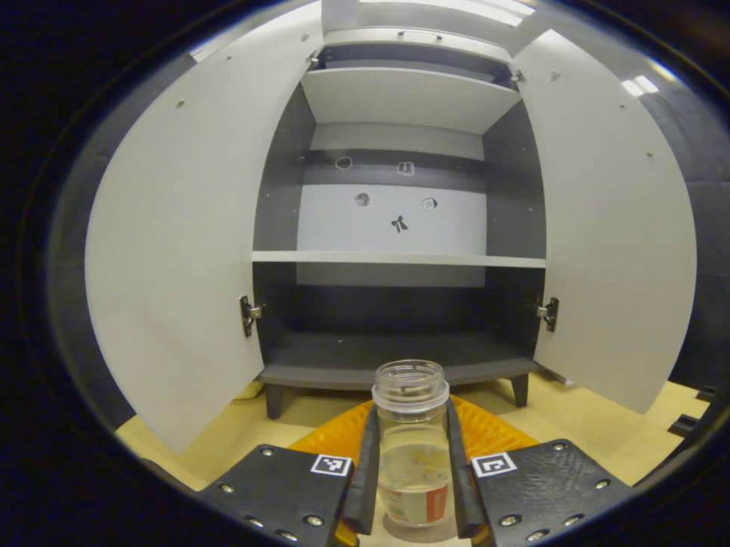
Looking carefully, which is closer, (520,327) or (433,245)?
(520,327)

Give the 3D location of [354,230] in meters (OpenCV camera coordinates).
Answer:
(-0.029, -0.126, 0.622)

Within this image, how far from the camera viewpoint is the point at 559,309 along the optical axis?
0.289 metres

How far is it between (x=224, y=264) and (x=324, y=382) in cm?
24.3

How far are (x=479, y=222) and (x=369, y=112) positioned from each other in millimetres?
478

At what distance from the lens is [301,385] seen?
0.344m

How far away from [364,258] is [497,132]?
56.0cm

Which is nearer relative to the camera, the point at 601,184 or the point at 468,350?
the point at 601,184

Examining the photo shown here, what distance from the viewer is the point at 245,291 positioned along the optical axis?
1.054ft

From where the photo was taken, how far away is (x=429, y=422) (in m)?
0.094

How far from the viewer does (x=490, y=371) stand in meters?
0.339

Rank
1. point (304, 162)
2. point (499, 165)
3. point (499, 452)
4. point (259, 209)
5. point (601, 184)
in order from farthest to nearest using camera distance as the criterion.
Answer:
point (304, 162), point (499, 165), point (259, 209), point (601, 184), point (499, 452)

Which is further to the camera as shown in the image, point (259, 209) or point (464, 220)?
point (464, 220)

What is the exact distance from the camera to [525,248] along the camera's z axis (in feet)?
1.338

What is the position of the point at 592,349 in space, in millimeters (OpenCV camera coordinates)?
(300, 120, 203)

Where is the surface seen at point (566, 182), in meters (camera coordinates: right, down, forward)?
(0.307, -0.170, 0.258)

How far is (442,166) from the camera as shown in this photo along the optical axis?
0.595 m

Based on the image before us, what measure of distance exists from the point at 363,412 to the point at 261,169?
0.381m

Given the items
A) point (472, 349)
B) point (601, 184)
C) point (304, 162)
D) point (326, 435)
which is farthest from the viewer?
point (304, 162)

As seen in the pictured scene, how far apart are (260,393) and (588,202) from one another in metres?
0.736

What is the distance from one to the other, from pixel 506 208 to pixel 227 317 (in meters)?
0.598

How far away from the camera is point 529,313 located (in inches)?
14.72

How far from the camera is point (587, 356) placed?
21.1 cm
